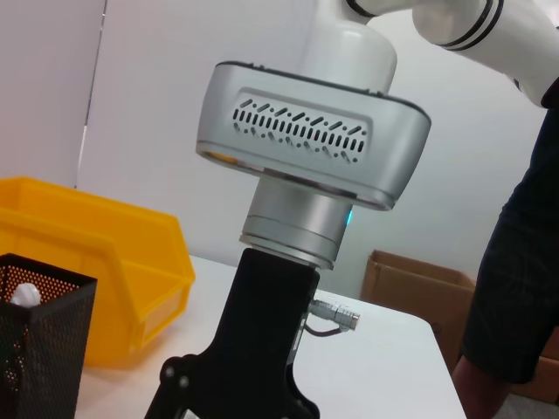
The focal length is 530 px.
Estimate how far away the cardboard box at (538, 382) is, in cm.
273.8
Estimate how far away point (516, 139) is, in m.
2.713
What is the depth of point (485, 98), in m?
2.675
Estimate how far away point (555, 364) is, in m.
2.552
